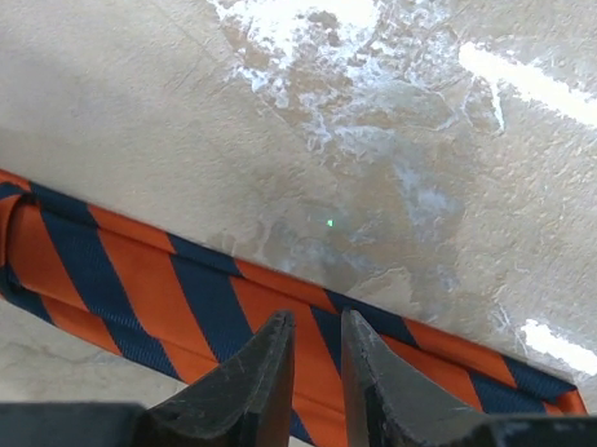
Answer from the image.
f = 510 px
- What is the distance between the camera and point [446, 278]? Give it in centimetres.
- Approximately 17.0 cm
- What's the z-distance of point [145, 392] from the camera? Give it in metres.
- Approximately 0.218 m
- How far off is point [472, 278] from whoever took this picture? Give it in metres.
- Approximately 0.167 m
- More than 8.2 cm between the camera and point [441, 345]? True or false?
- True
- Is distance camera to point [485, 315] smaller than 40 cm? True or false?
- True
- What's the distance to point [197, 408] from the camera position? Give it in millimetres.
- Approximately 75 mm
